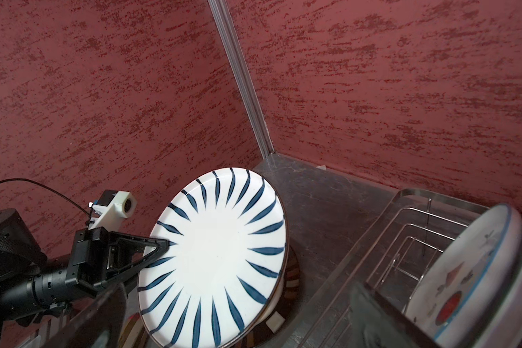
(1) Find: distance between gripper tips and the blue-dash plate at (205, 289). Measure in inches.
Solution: About 7.1 in.
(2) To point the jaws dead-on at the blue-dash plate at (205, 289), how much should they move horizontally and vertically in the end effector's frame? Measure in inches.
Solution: Left by 1.2 in and down by 5.6 in.
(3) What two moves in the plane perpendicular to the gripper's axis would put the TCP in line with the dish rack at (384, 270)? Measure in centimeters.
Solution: Right by 25.1 cm and down by 22.6 cm.
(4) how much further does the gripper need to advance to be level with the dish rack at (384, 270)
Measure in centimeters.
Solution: About 20.0 cm.
